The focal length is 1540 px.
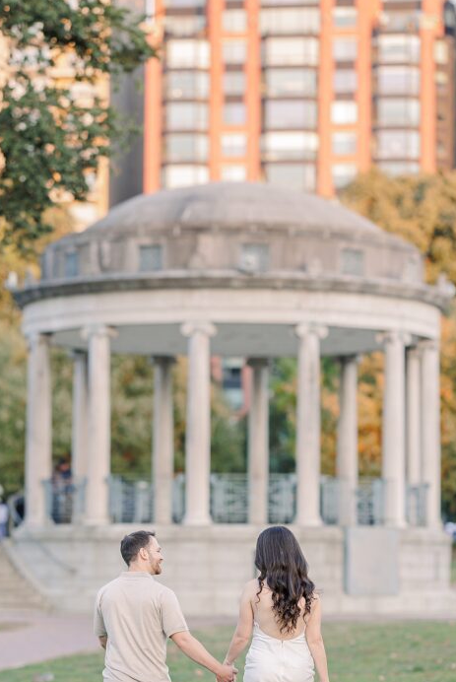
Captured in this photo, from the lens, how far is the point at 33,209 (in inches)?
934

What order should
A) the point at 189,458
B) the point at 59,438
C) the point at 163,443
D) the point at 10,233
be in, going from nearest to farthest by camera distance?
1. the point at 10,233
2. the point at 189,458
3. the point at 163,443
4. the point at 59,438

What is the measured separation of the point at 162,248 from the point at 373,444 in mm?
22442

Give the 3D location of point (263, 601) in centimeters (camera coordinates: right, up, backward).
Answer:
(22, -163, -963)

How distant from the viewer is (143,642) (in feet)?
31.7

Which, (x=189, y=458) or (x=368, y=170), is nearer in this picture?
(x=189, y=458)

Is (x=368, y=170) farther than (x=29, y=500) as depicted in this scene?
Yes

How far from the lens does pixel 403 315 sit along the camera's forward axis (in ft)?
110

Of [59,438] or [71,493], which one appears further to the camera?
[59,438]

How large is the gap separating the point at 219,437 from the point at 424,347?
21771 mm

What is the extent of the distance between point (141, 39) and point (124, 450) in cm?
3169

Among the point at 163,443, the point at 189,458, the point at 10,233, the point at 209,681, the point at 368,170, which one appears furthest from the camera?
the point at 368,170

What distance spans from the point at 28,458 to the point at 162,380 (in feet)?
15.1

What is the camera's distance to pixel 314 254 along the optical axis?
32.4m

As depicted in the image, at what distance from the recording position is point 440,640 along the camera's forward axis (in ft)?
76.7

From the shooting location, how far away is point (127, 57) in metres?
24.1

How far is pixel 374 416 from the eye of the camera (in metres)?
52.9

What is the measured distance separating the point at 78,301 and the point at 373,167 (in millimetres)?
39174

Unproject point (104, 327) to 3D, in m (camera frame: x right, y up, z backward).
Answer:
(-2.59, 0.28, -32.49)

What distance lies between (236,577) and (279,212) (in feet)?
26.3

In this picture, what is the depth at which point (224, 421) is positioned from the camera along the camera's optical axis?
57.4m

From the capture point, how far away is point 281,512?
3642 cm

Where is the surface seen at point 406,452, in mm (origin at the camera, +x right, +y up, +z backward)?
(4605, -2886, -39767)
